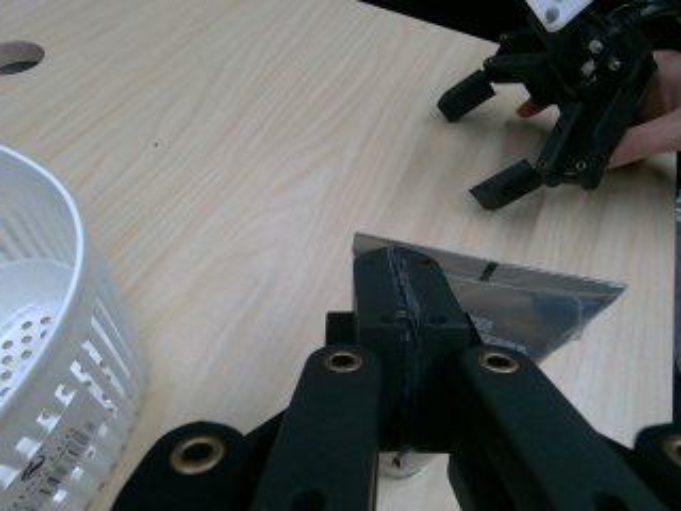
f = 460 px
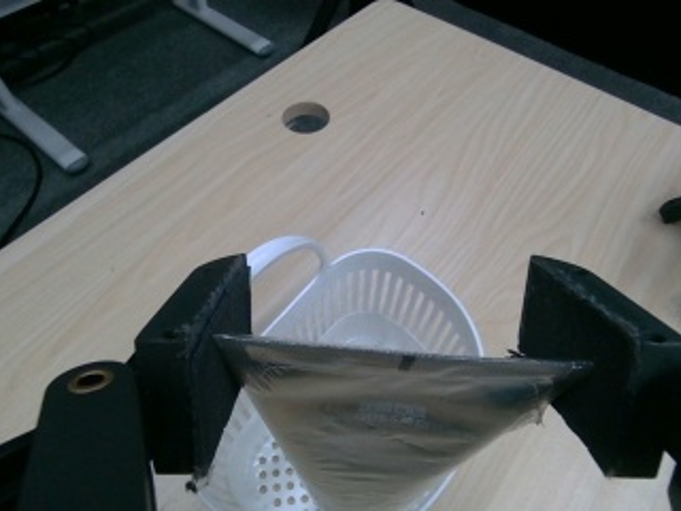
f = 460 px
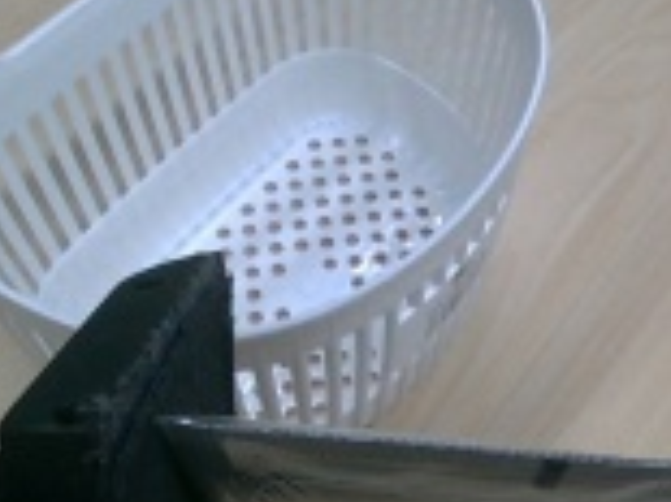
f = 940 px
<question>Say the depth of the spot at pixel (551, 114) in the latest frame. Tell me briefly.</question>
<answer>Estimated at 35.0 cm.</answer>
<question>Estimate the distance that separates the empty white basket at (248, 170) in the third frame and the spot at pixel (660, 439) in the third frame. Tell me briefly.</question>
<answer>About 16.4 cm apart.</answer>
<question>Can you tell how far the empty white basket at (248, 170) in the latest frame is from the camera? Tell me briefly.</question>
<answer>33.4 cm from the camera.</answer>
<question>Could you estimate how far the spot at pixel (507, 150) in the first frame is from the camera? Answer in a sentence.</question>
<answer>I'd say 35.0 cm.</answer>
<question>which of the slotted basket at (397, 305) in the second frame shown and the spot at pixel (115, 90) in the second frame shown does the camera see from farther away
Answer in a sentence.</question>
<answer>The spot at pixel (115, 90) in the second frame shown, it's more distant.</answer>
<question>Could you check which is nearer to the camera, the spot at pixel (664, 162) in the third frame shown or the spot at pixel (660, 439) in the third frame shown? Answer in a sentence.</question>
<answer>That's the spot at pixel (660, 439) in the third frame shown.</answer>
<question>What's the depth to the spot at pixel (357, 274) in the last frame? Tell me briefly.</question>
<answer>Approximately 31.3 cm.</answer>
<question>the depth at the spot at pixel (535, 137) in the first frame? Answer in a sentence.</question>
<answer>It's roughly 36.2 cm from the lens.</answer>
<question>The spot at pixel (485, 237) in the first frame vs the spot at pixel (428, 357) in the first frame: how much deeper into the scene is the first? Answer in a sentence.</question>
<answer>The spot at pixel (485, 237) in the first frame is 21.7 cm farther back.</answer>
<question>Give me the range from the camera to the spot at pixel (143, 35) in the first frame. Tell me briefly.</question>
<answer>Estimated at 40.7 cm.</answer>
